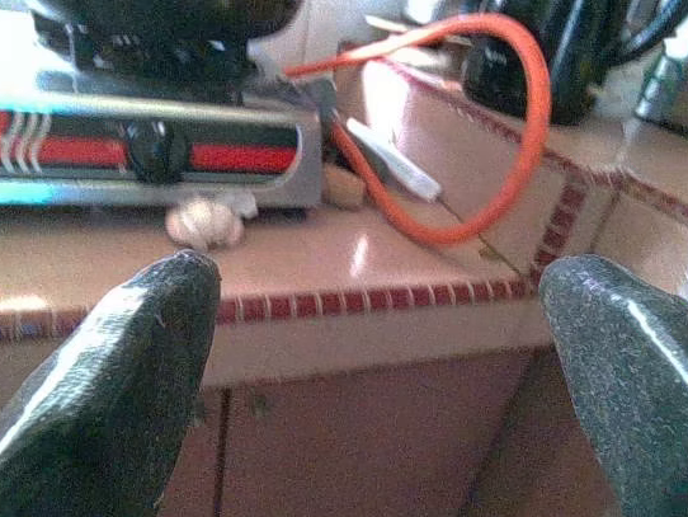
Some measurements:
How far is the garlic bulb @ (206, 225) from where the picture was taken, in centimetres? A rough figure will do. Approximately 39 cm.
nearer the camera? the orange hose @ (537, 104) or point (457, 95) Going with the orange hose @ (537, 104).
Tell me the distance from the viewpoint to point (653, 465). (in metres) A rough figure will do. The depth is 0.07 m.
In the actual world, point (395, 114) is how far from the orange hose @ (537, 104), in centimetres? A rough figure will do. 29 cm or so.
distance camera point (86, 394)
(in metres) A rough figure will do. I'd estimate 0.06 m.
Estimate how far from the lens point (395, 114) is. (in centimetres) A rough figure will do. 67 cm.
